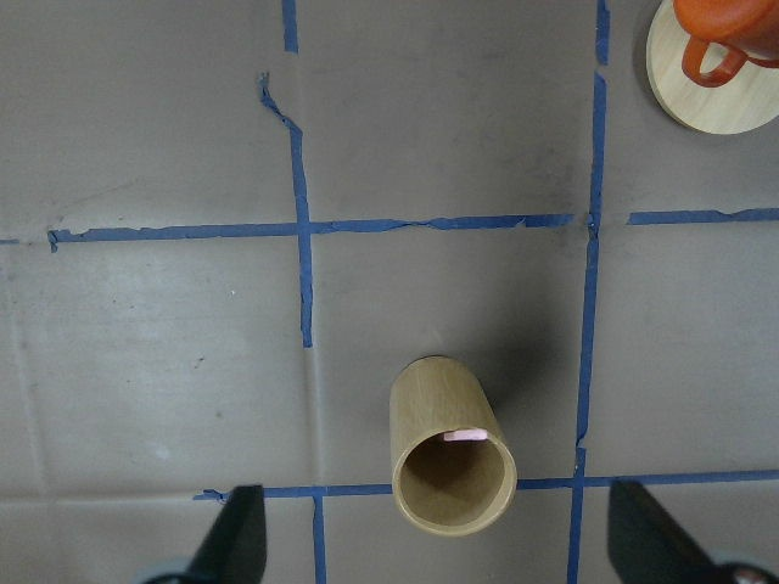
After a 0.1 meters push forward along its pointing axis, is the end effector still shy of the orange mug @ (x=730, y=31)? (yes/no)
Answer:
yes
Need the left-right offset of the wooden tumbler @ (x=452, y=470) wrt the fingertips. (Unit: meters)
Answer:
right 0.034 meters
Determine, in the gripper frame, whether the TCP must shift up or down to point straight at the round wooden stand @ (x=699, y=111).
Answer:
up
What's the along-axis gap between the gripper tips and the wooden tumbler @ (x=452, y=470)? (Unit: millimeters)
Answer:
about 273 millimeters
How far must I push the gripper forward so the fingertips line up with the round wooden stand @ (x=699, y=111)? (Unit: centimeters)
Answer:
about 28.6 centimeters
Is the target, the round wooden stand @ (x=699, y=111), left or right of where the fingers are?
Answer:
right
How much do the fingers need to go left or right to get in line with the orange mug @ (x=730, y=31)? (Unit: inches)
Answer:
right 6.4 inches
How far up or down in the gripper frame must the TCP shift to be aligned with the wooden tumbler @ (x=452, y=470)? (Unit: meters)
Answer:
down 0.107 meters
